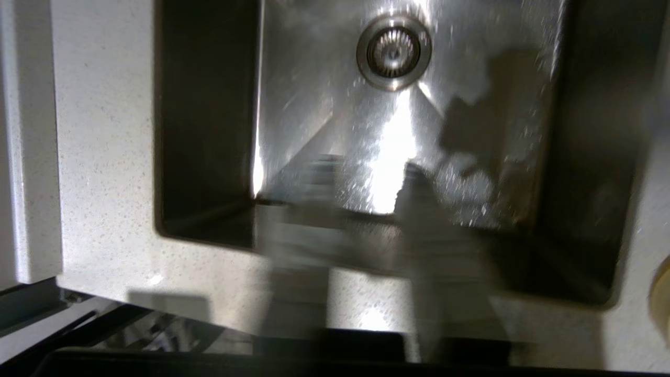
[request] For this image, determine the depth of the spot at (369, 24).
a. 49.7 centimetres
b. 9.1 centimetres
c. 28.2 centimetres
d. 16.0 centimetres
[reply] a.
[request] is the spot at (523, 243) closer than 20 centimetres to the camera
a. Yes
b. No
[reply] b.
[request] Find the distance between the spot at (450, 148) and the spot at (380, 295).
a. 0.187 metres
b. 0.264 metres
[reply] b.
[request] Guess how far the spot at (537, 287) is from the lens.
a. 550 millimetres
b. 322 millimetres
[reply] b.
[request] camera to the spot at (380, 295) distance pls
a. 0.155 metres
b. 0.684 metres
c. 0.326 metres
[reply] c.
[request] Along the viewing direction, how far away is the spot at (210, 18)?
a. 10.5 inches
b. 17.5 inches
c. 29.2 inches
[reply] b.
